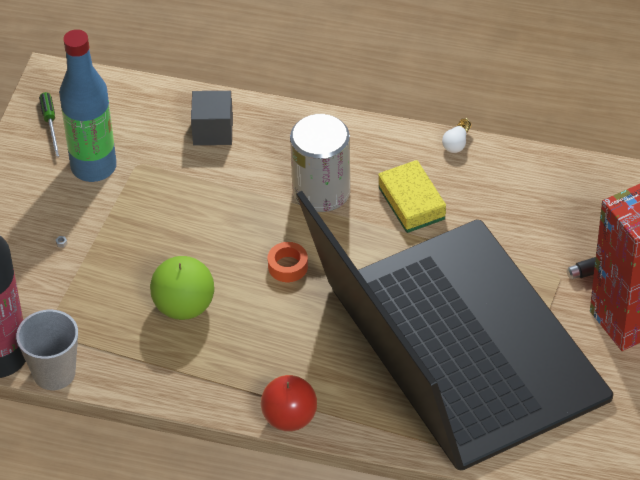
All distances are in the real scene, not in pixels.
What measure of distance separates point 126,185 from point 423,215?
1.266 feet

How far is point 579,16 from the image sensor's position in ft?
14.28

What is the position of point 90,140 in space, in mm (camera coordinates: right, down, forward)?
(-289, -125, 2937)

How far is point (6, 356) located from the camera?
2.77 meters

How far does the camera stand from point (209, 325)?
2841 millimetres

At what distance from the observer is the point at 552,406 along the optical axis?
8.985 feet

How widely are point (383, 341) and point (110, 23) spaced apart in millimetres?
1812

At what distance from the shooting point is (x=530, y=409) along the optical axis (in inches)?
107.69

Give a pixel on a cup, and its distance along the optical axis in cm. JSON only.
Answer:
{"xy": [49, 347], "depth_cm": 280.2}

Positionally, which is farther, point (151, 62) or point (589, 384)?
point (151, 62)

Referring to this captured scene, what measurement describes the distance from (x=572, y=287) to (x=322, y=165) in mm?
343

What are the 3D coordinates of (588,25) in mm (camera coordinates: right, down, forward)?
(499, -399, 4336)

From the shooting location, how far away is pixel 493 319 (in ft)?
9.26

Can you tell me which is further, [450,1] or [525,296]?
[450,1]

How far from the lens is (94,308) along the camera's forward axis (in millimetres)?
2861

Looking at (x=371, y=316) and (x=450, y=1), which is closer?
(x=371, y=316)

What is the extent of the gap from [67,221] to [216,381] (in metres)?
0.32

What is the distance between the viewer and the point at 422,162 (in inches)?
118.39
